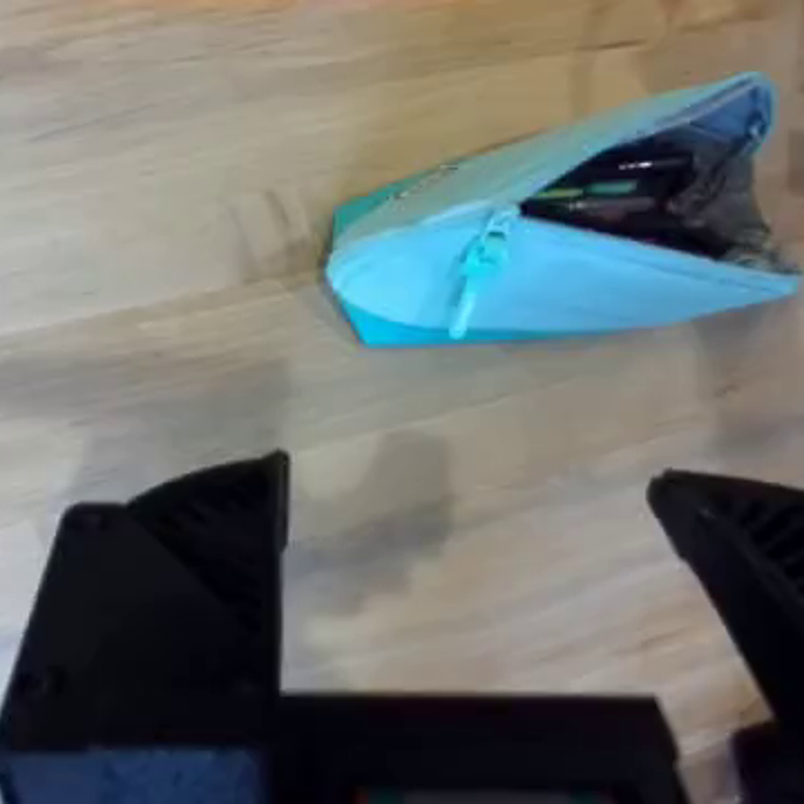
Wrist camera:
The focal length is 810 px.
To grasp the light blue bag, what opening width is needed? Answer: 4 inches
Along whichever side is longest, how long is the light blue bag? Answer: 9 inches
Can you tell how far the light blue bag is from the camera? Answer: 15 inches
